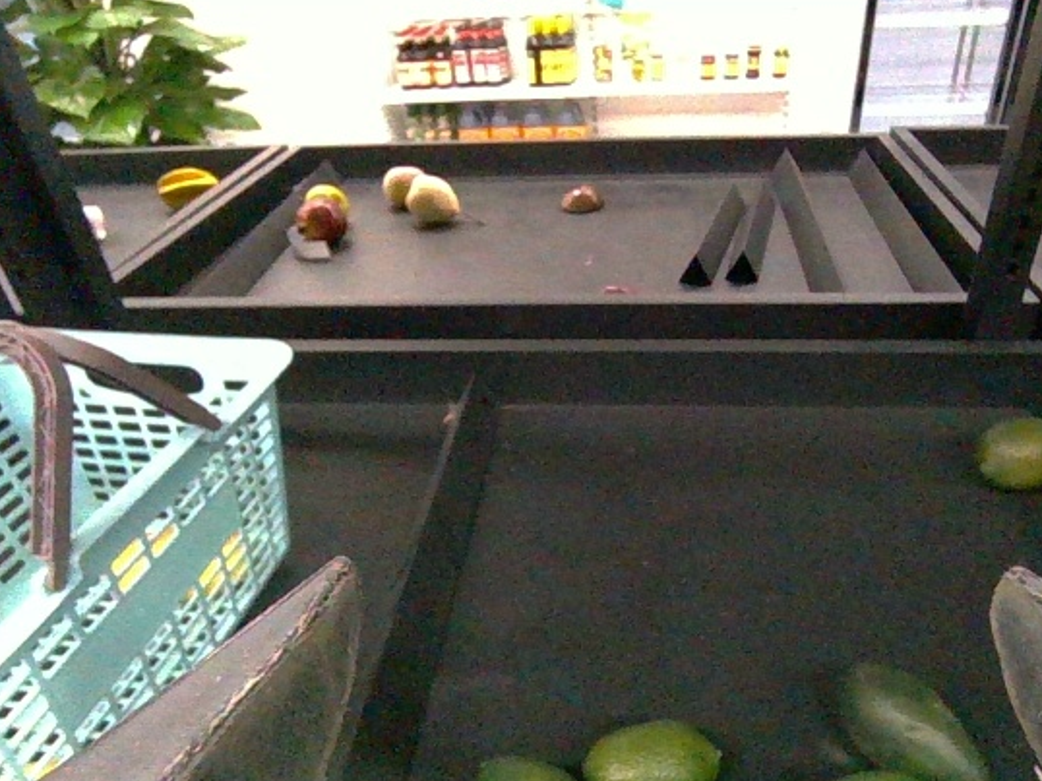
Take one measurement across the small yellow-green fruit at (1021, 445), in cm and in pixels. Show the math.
True size ≈ 7.2 cm
Edges: (1021, 417), (1021, 489)
Apparent size = 489 - 417 = 72 px
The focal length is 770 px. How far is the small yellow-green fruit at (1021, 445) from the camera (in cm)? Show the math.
Depth = focal length × true size / apparent size = 770 × 7.2 / 72 = 77.0 cm
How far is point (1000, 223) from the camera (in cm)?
78.4
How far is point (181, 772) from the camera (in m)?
0.064
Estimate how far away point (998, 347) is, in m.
0.816
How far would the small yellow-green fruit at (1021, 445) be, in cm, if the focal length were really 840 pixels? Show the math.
Depth = focal length × true size / apparent size = 840 × 7.2 / 72 = 84.0 cm
